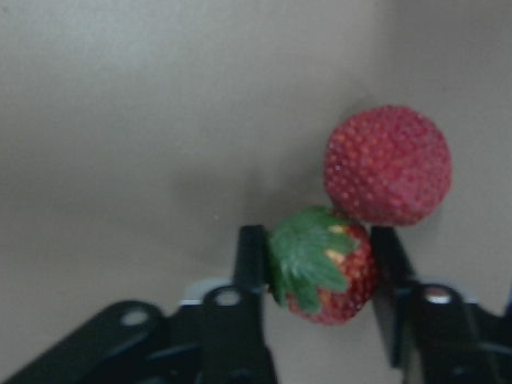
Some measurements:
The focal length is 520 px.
Question: Would a 7 centimetres slot accommodate the strawberry at 322,264 widthwise? Reply YES or NO.
Answer: YES

